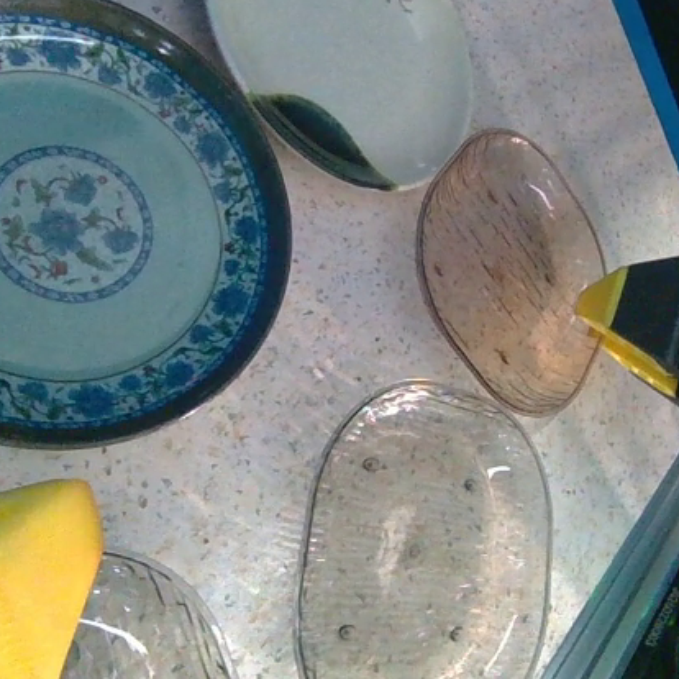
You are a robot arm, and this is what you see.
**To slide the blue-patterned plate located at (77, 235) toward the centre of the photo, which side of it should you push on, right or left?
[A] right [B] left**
[B] left

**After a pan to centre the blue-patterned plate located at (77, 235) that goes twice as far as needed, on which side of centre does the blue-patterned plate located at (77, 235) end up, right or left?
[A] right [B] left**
[A] right

